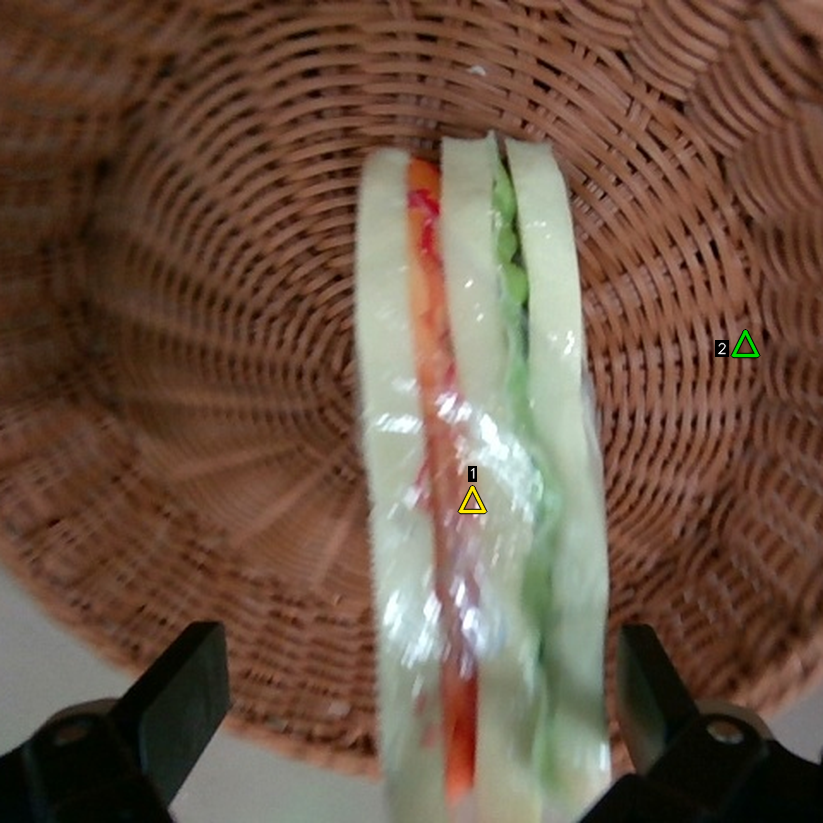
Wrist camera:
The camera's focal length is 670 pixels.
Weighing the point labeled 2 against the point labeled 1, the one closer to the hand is the point labeled 1.
